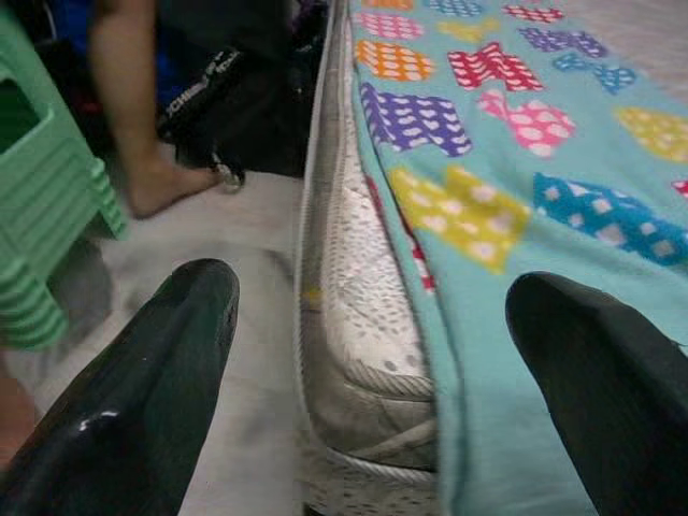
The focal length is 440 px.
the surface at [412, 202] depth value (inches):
14.3
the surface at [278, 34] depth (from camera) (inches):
40.1
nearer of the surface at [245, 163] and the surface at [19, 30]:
surface at [19, 30]
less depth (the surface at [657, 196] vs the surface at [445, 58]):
surface at [657, 196]
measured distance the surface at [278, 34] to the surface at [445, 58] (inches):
20.7
